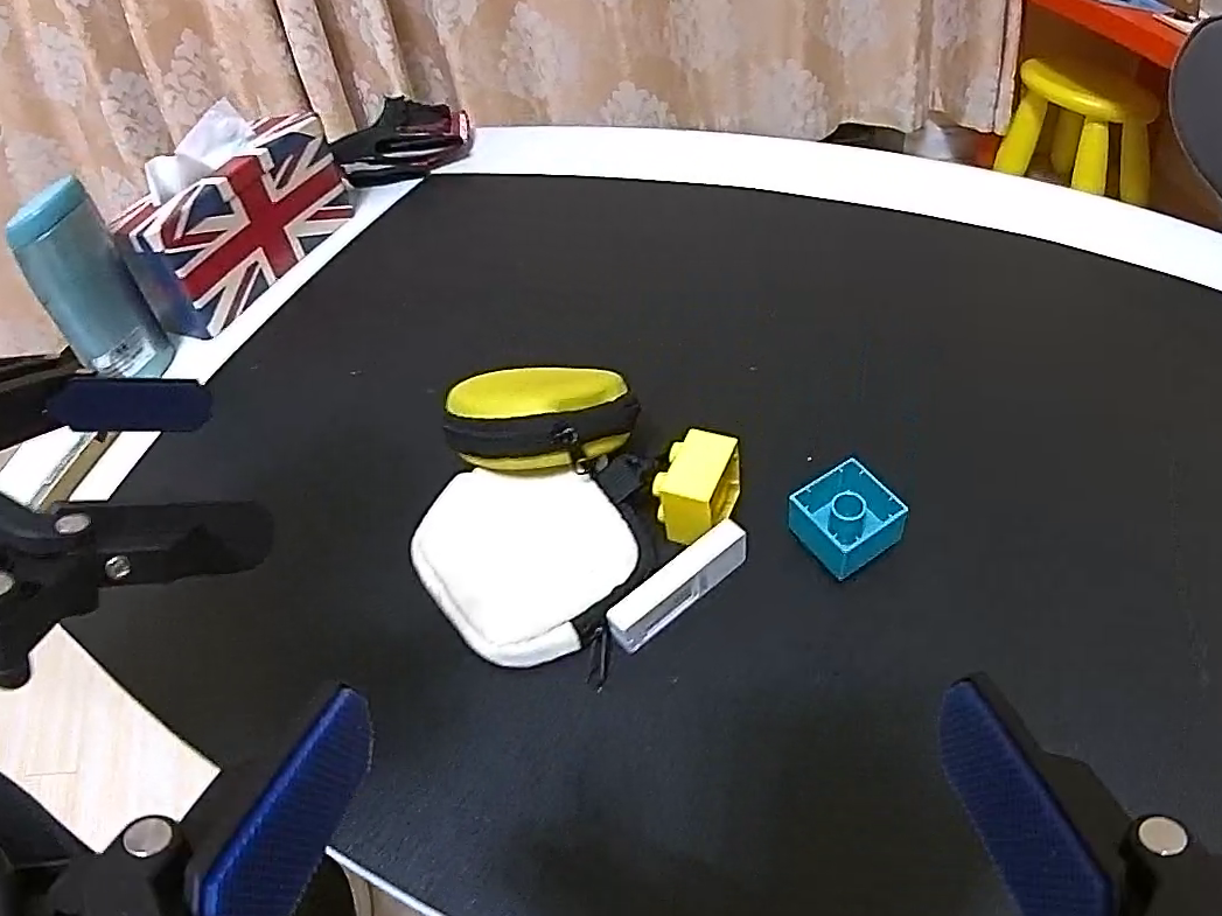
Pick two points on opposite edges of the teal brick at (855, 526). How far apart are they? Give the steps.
True size: about 3.7 cm
Endpoints: (817, 477), (878, 557)
Apparent size = sqrt((878 - 817)^2 + (557 - 477)^2) = 101 px
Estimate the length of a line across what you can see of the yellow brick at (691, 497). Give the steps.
True size: about 4.4 cm
Endpoints: (677, 542), (714, 432)
Apparent size = sqrt((714 - 677)^2 + (542 - 432)^2) = 116 px
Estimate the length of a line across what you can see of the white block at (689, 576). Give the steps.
True size: about 5.9 cm
Endpoints: (612, 638), (743, 535)
Apparent size = sqrt((743 - 612)^2 + (638 - 535)^2) = 167 px
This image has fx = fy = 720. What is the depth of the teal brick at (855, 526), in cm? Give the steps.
Distance from the camera = focal length * true size / apparent size = 720 * 3.7 / 101 = 26.4 cm
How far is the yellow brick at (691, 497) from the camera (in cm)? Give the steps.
Distance from the camera = focal length * true size / apparent size = 720 * 4.4 / 116 = 27.3 cm
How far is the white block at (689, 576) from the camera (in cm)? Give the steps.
Distance from the camera = focal length * true size / apparent size = 720 * 5.9 / 167 = 25.4 cm
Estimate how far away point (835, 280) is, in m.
0.378
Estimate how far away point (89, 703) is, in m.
0.255
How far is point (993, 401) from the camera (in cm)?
30.6
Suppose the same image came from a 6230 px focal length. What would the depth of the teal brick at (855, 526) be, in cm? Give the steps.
Distance from the camera = focal length * true size / apparent size = 6230 * 3.7 / 101 = 228.2 cm
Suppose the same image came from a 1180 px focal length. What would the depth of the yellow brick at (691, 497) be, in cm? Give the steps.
Distance from the camera = focal length * true size / apparent size = 1180 * 4.4 / 116 = 44.8 cm
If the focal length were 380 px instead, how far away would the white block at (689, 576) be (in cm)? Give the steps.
Distance from the camera = focal length * true size / apparent size = 380 * 5.9 / 167 = 13.4 cm
